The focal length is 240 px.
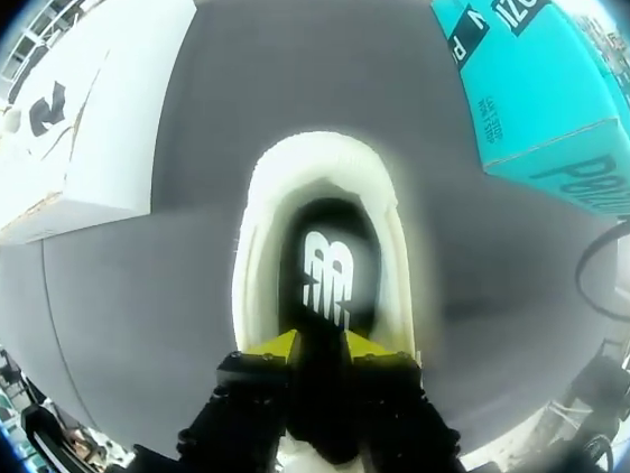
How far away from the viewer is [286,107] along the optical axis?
17.7 centimetres

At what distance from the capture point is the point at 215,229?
17.4 centimetres

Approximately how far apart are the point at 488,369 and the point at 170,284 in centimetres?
33.5

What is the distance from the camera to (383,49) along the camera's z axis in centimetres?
18.1

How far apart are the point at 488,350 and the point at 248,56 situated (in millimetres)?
389

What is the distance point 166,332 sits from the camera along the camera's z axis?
0.563 ft

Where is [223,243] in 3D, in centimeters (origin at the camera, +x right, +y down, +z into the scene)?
(-7.1, 0.5, 17.4)

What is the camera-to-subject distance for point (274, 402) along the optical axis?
61 mm

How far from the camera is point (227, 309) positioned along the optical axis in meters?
0.174

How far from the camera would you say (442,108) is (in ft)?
0.597

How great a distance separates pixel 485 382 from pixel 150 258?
0.374 meters

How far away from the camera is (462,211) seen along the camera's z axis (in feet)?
0.594

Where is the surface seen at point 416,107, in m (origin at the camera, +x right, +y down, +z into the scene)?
(0.092, -0.121, 0.181)

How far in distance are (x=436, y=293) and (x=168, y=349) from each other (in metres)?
0.247

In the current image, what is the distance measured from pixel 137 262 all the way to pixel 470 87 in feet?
1.212

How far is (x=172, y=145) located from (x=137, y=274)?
12.1 cm

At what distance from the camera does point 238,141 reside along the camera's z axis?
17.6 centimetres

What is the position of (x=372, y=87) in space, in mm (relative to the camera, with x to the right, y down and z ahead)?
(51, -135, 180)
